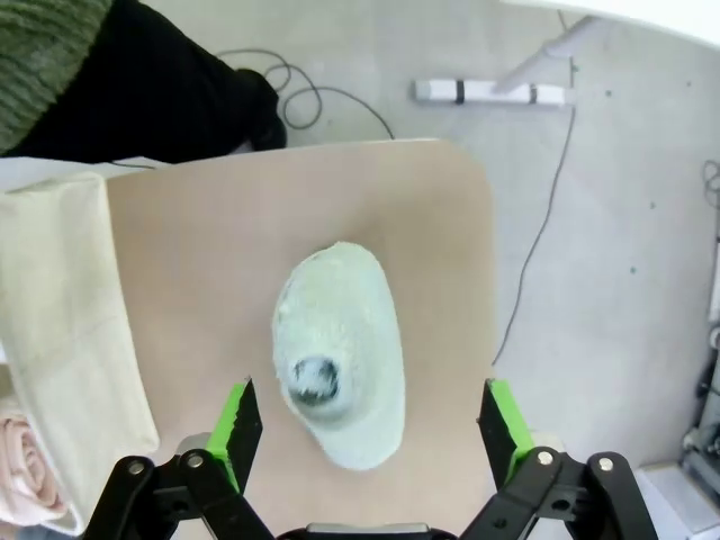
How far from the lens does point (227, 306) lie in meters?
0.32

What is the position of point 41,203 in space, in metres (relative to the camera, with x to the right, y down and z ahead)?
(-0.232, -0.055, 0.227)

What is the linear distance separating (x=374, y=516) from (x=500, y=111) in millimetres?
1137

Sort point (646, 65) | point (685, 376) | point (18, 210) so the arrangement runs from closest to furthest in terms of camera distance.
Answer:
1. point (18, 210)
2. point (646, 65)
3. point (685, 376)

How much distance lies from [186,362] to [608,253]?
130.0 centimetres

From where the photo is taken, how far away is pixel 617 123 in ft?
3.58

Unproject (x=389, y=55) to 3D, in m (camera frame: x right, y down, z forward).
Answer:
(0.086, -0.676, 1.104)

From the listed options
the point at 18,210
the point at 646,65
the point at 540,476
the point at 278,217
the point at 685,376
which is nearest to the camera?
the point at 540,476

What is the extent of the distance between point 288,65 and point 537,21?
82.1 cm

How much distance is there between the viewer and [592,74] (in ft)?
3.49

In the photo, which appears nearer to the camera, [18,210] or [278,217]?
[18,210]

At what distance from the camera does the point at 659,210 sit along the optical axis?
3.748 feet

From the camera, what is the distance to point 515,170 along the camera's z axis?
1.15 meters

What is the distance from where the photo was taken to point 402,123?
1.14 meters

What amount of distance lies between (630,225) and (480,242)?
1.19m

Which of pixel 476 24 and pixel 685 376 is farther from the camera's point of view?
pixel 685 376

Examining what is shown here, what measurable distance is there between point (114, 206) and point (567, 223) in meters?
1.23

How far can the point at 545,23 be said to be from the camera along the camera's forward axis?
1054 millimetres

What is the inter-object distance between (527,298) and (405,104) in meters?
0.71

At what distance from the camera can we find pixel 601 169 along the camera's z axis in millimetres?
1126

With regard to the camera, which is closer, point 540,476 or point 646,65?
point 540,476

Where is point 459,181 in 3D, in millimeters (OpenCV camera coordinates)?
(75, -74, 298)

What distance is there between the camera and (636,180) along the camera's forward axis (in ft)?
3.70
